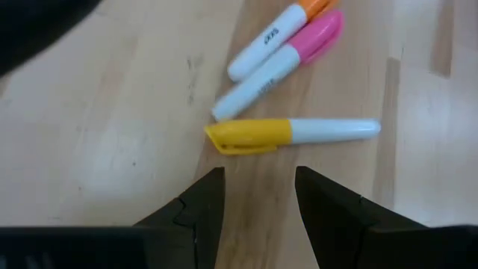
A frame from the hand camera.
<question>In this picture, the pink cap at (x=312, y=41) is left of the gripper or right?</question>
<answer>Right.</answer>
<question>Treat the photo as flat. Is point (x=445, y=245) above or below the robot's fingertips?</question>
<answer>Below.</answer>
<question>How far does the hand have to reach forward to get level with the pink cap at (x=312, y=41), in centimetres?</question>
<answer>3.4cm.</answer>
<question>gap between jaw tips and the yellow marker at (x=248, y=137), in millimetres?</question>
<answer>20mm.</answer>
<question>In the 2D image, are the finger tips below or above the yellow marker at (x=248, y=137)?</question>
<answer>Below.</answer>
